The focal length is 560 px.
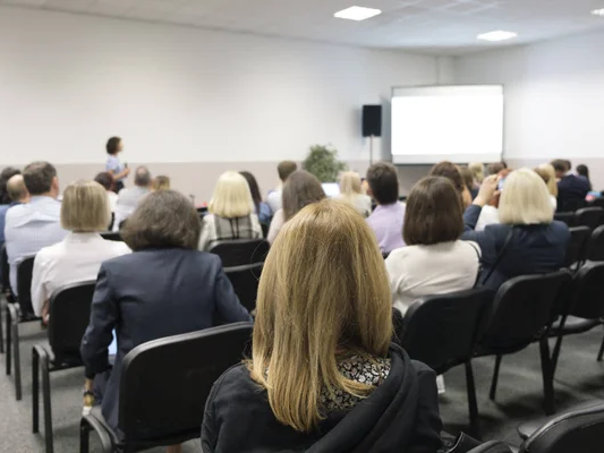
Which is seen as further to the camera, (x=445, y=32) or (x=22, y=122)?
(x=445, y=32)

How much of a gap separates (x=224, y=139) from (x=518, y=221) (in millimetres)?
7474

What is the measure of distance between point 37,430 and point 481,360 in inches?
106

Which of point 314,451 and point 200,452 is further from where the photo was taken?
point 200,452

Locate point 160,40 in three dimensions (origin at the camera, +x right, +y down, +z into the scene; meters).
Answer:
(-2.30, -3.03, 9.12)

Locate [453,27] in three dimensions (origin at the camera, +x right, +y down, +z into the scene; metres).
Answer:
(2.63, -3.45, 9.86)

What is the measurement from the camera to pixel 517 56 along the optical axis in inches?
464

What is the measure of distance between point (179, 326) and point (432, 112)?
10.5m

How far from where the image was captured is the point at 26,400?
3.19 m

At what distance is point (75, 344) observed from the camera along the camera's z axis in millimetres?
2574

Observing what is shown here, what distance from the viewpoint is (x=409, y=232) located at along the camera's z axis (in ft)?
8.47

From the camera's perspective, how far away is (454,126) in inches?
461

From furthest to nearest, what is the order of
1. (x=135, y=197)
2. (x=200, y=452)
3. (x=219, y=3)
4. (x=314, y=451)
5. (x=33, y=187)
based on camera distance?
(x=219, y=3)
(x=135, y=197)
(x=33, y=187)
(x=200, y=452)
(x=314, y=451)

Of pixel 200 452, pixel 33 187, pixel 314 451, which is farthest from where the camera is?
pixel 33 187

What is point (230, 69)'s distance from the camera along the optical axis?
9.93 m

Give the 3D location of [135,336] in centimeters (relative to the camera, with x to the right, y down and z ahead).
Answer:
(-59, 39, 197)

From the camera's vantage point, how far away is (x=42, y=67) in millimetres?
8134

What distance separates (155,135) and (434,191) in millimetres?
7467

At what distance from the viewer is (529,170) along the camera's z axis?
10.3 ft

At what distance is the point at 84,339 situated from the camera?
6.71 ft

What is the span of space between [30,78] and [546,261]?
24.9 ft

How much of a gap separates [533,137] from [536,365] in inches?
353

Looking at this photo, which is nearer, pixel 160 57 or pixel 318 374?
pixel 318 374
